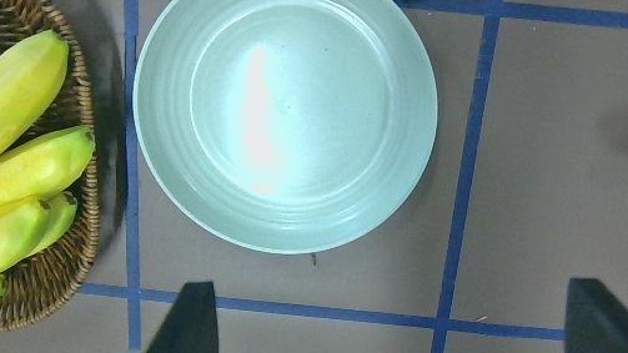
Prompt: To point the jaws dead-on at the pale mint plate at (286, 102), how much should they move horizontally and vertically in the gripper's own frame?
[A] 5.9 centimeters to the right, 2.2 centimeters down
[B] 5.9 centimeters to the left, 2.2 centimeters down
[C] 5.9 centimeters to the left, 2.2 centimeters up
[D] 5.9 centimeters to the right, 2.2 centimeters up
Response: [C] 5.9 centimeters to the left, 2.2 centimeters up

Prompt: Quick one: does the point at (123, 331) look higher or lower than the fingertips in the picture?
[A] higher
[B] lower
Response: [B] lower

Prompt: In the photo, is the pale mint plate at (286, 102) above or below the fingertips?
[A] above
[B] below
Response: [A] above

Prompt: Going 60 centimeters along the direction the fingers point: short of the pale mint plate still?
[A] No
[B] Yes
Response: [A] No

